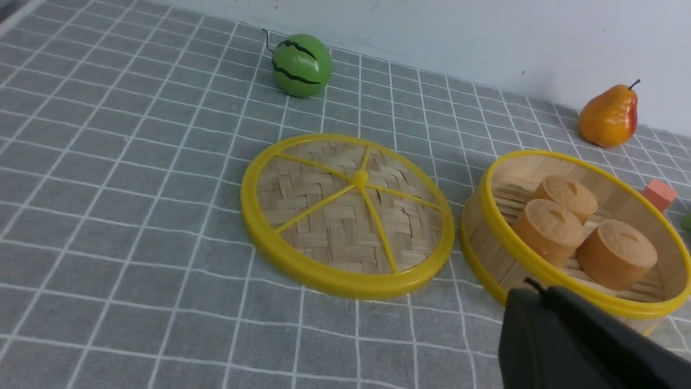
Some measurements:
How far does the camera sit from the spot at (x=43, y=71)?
53.2 cm

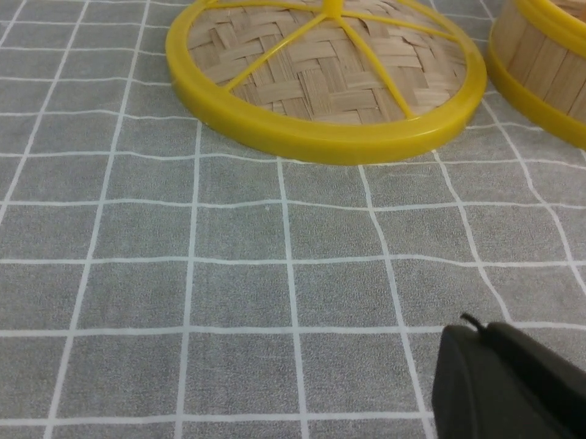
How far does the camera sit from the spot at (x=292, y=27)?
36.3 cm

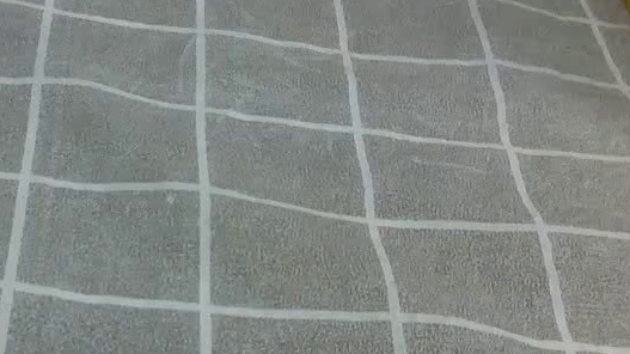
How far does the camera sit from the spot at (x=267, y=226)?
28.1 cm

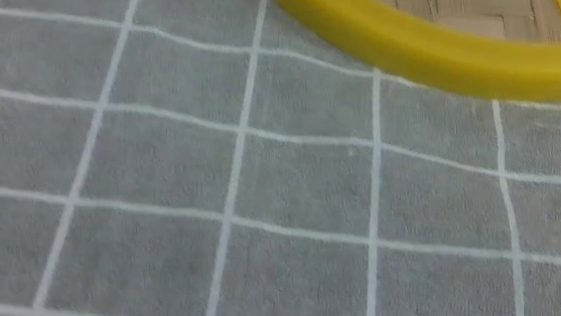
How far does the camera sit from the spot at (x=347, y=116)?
31.8 cm

